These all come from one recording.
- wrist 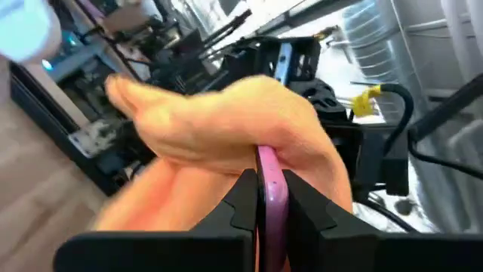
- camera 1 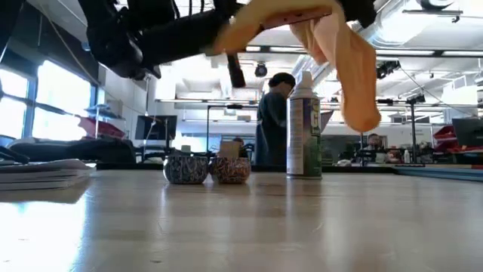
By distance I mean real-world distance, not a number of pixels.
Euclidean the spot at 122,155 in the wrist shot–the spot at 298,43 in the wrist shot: 15.7 inches.
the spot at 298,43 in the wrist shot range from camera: 8.1 inches.
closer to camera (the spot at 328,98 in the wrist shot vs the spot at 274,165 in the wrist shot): The spot at 274,165 in the wrist shot.
